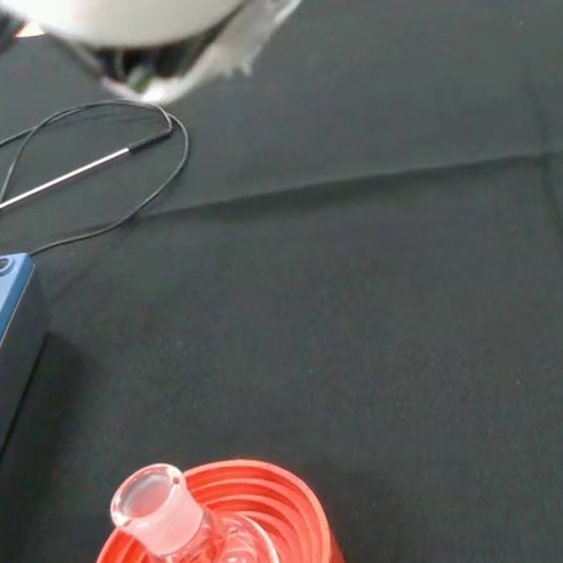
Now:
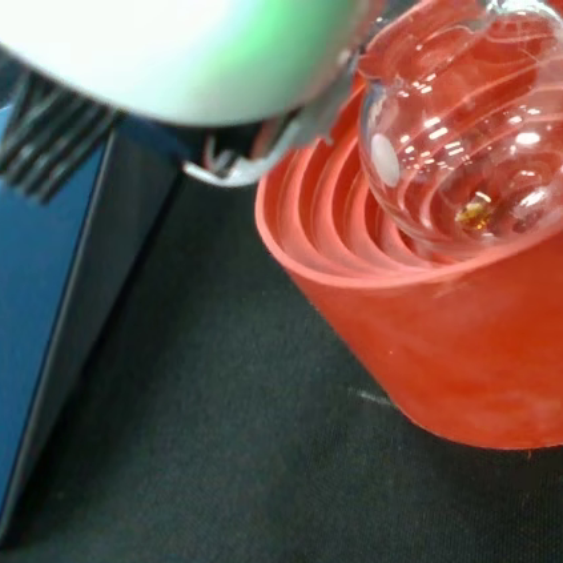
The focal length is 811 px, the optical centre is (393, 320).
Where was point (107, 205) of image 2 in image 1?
out of view
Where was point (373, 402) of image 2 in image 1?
out of view
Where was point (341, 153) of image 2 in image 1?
[134, 562]
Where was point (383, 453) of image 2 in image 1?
out of view
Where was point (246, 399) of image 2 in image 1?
out of view
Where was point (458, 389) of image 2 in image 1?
out of view
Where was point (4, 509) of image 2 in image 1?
out of view
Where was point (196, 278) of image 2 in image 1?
out of view
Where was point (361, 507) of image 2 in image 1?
out of view
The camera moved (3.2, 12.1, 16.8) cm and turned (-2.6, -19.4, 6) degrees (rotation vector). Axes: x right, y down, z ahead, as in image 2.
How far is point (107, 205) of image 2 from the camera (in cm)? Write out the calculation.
Match in image 1: out of view, so can't triangulate
Depth ≈ 25.0 cm
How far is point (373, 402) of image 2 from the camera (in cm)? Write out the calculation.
Match in image 1: out of view, so can't triangulate
Depth ≈ 18.1 cm
